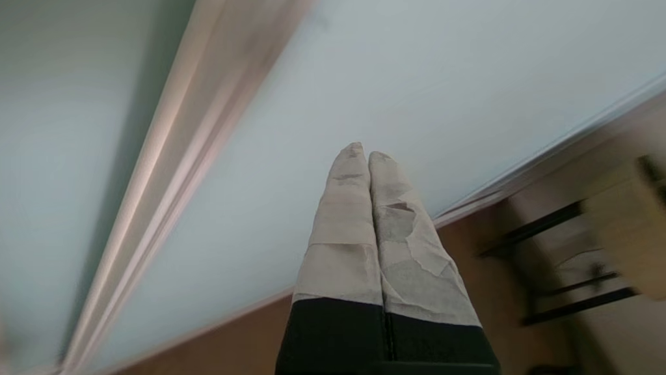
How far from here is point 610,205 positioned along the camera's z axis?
1.199m

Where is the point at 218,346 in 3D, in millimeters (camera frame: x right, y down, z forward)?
(-253, 348, 920)

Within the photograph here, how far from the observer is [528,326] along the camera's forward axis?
1508mm

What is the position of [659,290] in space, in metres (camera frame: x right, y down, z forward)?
(0.875, 0.277, 1.130)

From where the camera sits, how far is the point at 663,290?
112.6 centimetres

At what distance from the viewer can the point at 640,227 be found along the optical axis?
112.1 cm

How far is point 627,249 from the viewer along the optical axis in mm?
1146

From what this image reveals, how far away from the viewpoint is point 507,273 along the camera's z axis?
1.630 metres

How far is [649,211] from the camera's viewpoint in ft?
3.636

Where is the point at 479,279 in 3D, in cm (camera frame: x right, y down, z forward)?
(52.9, 33.4, 153.2)

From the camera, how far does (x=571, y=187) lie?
1547mm

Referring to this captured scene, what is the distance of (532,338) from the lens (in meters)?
1.484
